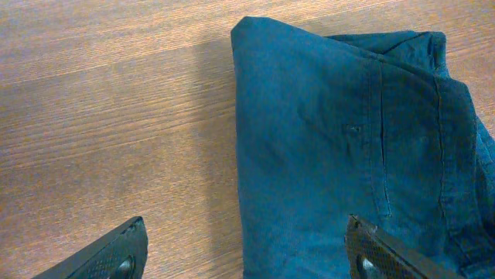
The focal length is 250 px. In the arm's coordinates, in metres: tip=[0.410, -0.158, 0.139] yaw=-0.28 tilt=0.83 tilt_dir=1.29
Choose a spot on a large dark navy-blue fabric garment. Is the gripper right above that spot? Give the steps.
Large dark navy-blue fabric garment: at (397, 136)
Where the gripper would land: (247, 234)
Gap right in the image ≈ 0.147 m
Gap up in the image ≈ 0.090 m
Image right, in the arm's axes = (cos(yaw), sin(yaw)) = (cos(-0.28), sin(-0.28)) = (0.961, -0.276)
Image up, in the arm's axes = (-sin(yaw), cos(yaw)) = (0.276, 0.961)
Move = gap right * image right + gap up * image up = 0.147 * (0.961, -0.276) + 0.090 * (0.276, 0.961) = (0.166, 0.046) m
Goal = tip + move = (0.410, -0.158) + (0.166, 0.046) = (0.576, -0.112) m
Length of the move = sqrt(0.166^2 + 0.046^2) = 0.172 m
Lined up (within 0.02 m)? 0.172 >= 0.02, so no
